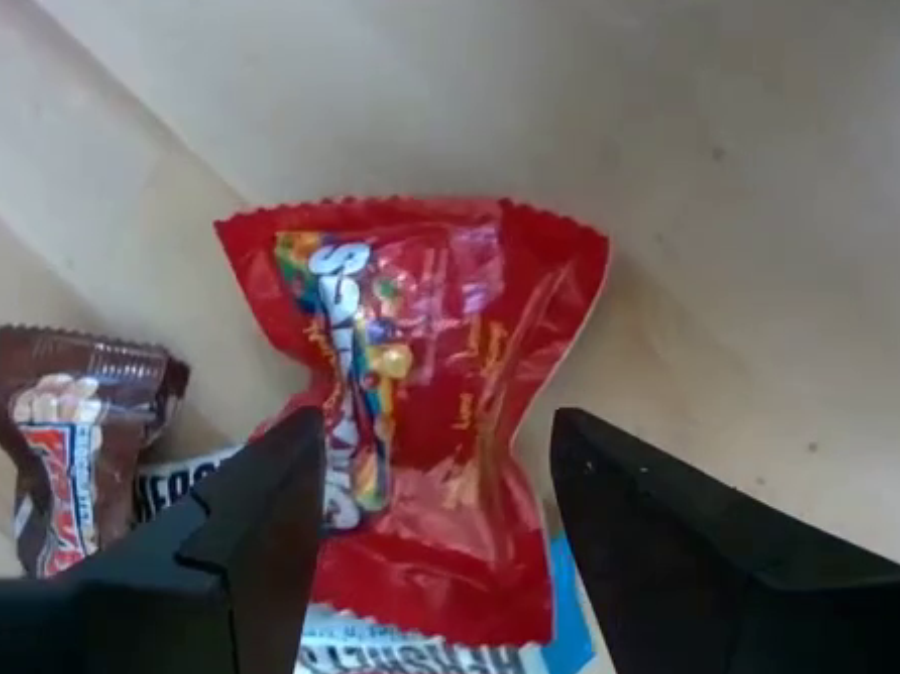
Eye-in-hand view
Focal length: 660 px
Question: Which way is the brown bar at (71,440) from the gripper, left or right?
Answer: left

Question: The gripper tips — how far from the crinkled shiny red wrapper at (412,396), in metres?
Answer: 0.011 m

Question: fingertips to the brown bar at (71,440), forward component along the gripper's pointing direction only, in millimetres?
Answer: 23 mm

